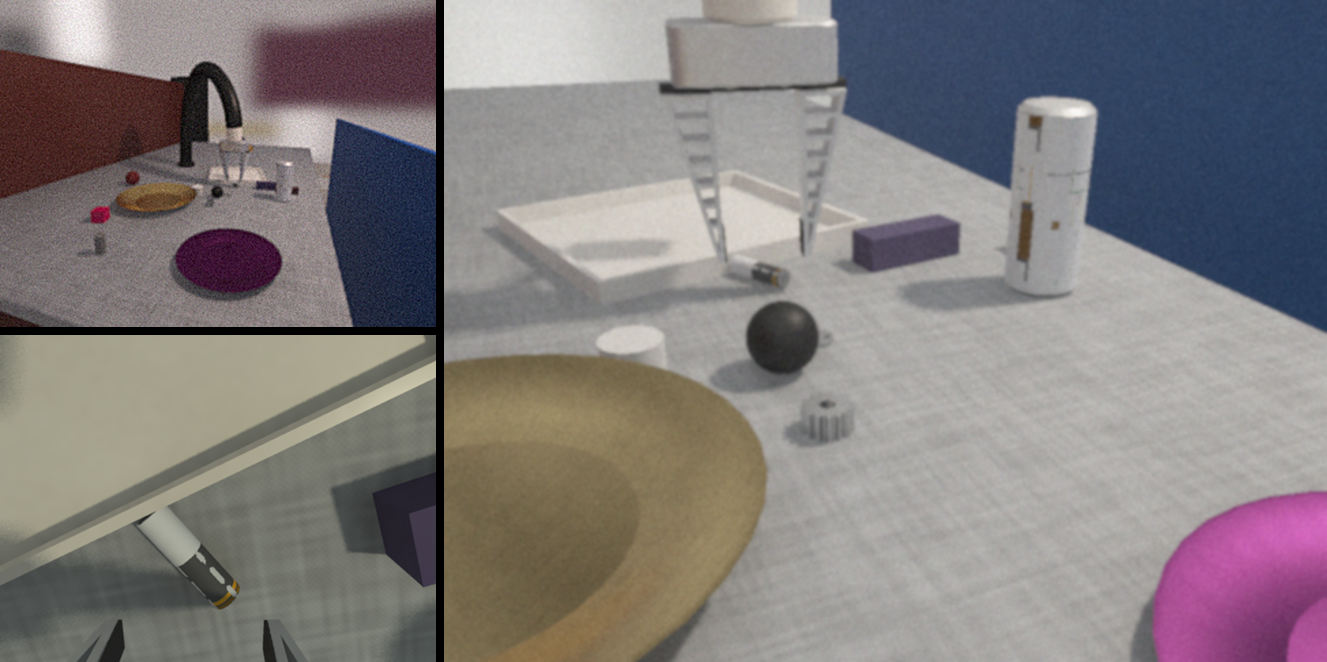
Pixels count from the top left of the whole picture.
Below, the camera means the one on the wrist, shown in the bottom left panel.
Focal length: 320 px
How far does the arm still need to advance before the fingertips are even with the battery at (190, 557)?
about 13 millimetres

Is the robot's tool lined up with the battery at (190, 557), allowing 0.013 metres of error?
no

